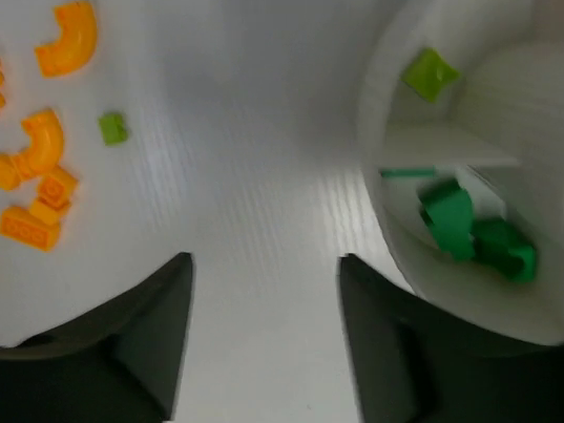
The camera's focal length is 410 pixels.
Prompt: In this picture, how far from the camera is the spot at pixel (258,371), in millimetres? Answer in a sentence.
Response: From where the picture was taken, the spot at pixel (258,371) is about 276 millimetres away.

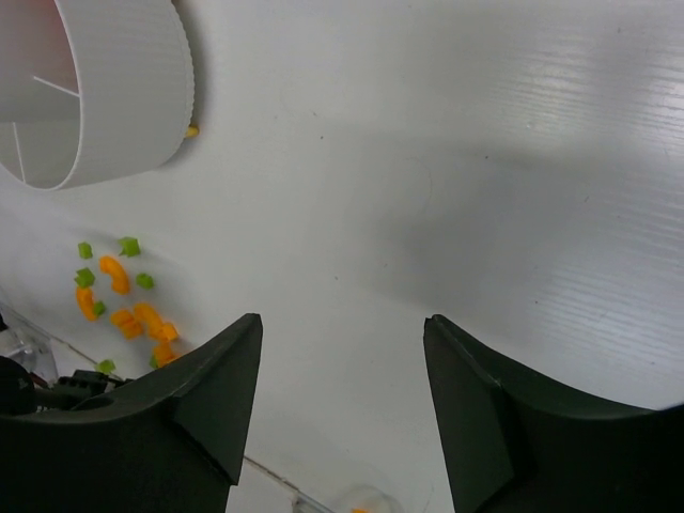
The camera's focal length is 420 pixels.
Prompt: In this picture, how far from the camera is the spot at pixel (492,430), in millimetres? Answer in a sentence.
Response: From where the picture was taken, the spot at pixel (492,430) is about 82 millimetres away.

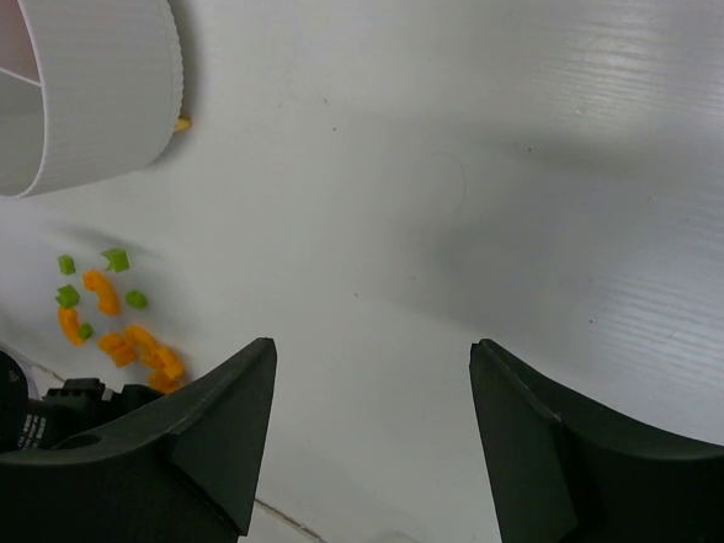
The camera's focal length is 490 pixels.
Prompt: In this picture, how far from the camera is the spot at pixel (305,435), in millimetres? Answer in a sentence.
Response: From where the picture was taken, the spot at pixel (305,435) is about 359 millimetres away.

